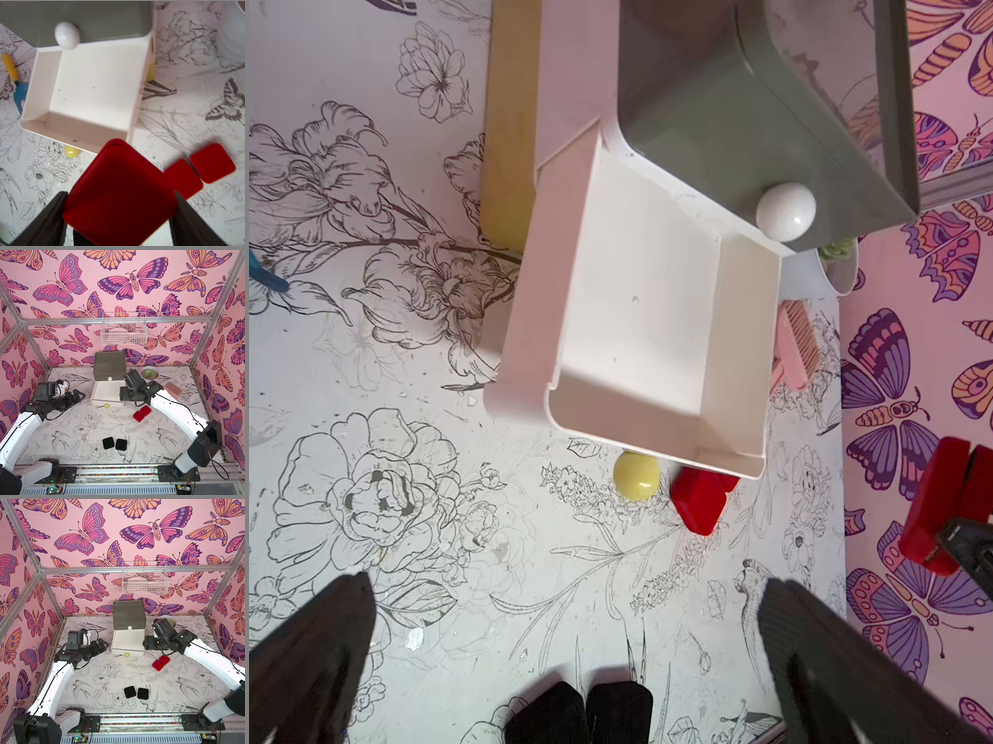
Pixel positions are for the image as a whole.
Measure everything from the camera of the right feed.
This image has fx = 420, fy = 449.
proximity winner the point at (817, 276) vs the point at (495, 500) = the point at (495, 500)
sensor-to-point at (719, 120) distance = 18.2 centimetres
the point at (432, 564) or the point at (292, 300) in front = the point at (292, 300)
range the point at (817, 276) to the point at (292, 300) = 45.0 centimetres
